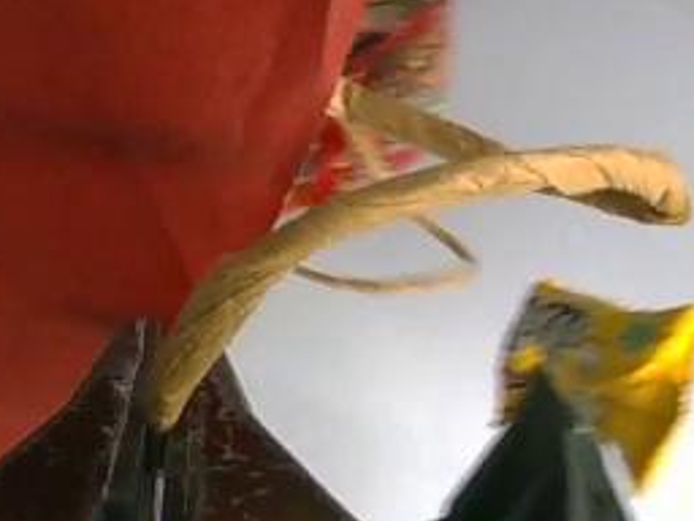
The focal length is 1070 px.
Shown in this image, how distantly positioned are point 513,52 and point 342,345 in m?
0.332

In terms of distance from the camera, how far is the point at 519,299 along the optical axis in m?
1.007

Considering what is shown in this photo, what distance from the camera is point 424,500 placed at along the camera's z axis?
38.69 inches

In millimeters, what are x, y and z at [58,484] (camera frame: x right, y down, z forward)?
(-24, 18, 86)

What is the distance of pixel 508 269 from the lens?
3.328 feet

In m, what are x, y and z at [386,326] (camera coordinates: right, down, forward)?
(0.035, 0.062, 1.024)

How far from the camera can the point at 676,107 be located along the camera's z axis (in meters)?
1.017

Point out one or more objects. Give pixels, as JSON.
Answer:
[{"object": "string handle", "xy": [440, 194]}]

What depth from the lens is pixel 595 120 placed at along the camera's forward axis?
103.0 centimetres

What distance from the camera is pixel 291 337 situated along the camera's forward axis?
1.042m

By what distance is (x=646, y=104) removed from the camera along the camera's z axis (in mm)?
1024

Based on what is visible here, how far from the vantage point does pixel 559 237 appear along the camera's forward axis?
1012mm

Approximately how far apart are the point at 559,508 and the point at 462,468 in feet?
1.906

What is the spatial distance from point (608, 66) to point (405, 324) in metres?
0.313
